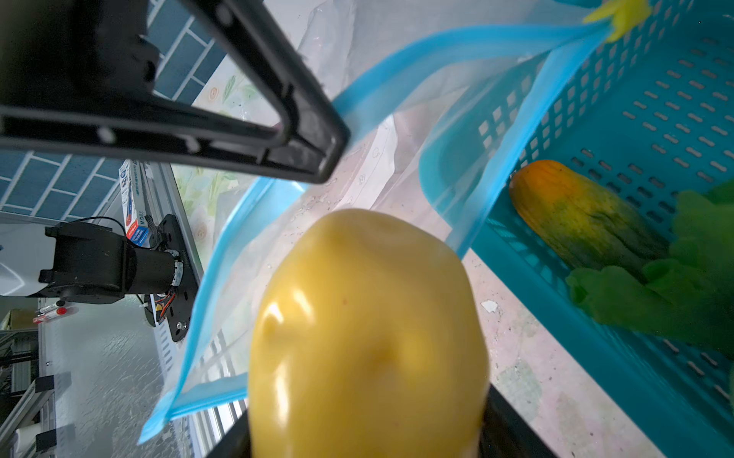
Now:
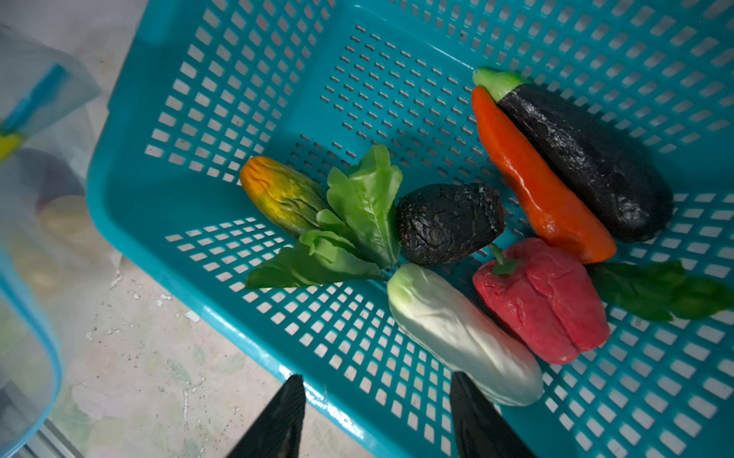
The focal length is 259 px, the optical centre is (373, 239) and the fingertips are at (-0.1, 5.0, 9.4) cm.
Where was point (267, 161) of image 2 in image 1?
[564, 167]
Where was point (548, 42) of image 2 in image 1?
out of view
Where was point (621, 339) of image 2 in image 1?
out of view
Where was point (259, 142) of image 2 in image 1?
[540, 149]
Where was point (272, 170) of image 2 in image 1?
[575, 178]
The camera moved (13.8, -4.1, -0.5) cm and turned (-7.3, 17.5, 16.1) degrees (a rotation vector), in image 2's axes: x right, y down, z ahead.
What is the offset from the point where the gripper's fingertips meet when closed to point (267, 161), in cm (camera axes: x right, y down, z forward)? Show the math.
Same point in image 1: (564, 167)
Lens distortion: small
Without the rotation = (564, 167) rotated by (7.3, -17.5, -16.1) degrees = (441, 108)
Shift in x = 441 - 267 = 174 px
Pixels from centre = 441 - 373 = 68 px
Depth = (focal length * move right - pixels from centre * move ahead) / shift = (259 * 13.8 - 68 * (-0.5)) / 174 = (3574.2 - (-34)) / 174 = 3608.2 / 174 = 20.7 cm
Right of the camera ≈ -8.5 cm
Down from the camera ≈ -5.8 cm
Offset = (right, down, depth) - fingertips = (-8.5, -5.8, 20.7) - (-0.1, 5.0, 9.4) = (-8.4, -10.8, 11.3) cm
Is that point where the fingertips would close? no
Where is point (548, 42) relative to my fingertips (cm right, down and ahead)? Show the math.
Same point in image 1: out of view, so can't triangulate
Depth by eye ≈ 16.6 cm
Right of the camera ≈ 11.2 cm
Down from the camera ≈ -11.9 cm
Offset = (right, down, depth) - fingertips = (11.2, -11.9, 16.6) - (-0.1, 5.0, 9.4) = (11.3, -16.9, 7.2) cm
Is that point where the fingertips would close? no
